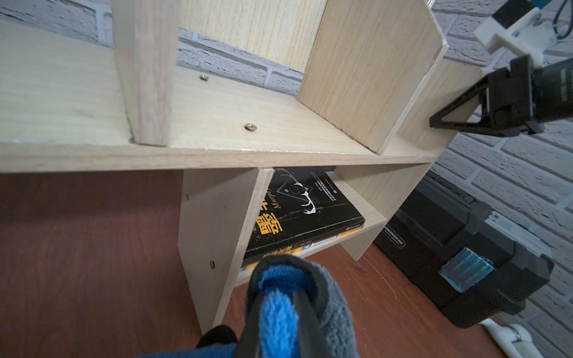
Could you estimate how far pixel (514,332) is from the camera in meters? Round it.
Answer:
0.38 m
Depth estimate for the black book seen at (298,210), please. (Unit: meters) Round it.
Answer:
0.25 m
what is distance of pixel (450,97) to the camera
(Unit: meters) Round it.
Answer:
0.31 m
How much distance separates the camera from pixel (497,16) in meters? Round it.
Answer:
0.25 m
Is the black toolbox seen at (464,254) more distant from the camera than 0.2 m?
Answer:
Yep
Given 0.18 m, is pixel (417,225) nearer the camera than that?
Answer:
Nope
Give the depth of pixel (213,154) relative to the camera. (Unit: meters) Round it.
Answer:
0.10 m
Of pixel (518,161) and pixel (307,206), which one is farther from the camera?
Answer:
Pixel (518,161)
